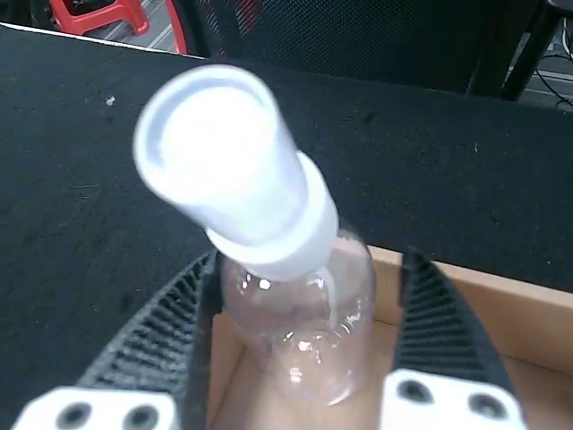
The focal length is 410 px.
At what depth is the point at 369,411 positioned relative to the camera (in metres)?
0.164

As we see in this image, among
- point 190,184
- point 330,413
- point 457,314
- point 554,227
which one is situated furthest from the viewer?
point 554,227

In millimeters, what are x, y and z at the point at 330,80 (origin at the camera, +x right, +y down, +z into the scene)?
(35, -91, 285)

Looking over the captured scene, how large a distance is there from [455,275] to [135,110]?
251 mm

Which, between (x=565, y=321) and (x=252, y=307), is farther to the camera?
(x=565, y=321)

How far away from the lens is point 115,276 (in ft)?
0.726

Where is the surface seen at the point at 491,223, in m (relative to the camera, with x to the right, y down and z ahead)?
(0.104, 0.007, 0.203)

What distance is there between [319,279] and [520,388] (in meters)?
0.112

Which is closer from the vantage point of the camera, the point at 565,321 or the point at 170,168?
the point at 170,168

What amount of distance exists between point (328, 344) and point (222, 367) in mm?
70

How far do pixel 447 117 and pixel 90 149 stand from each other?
0.237 meters

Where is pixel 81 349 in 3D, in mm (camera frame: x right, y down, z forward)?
(-97, 68, 199)

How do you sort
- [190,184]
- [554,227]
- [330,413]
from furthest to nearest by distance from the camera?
[554,227] > [330,413] > [190,184]

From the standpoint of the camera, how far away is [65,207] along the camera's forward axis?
0.257 meters

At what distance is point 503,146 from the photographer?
22.7cm

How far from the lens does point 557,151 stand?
219 millimetres

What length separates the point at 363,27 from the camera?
1.417 ft

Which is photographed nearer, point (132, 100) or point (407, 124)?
point (407, 124)

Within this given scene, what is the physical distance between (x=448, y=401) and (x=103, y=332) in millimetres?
176

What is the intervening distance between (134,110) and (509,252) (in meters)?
0.260

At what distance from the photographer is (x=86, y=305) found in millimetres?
214

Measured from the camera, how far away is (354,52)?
18.21 inches

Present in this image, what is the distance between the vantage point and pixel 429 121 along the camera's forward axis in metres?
0.247
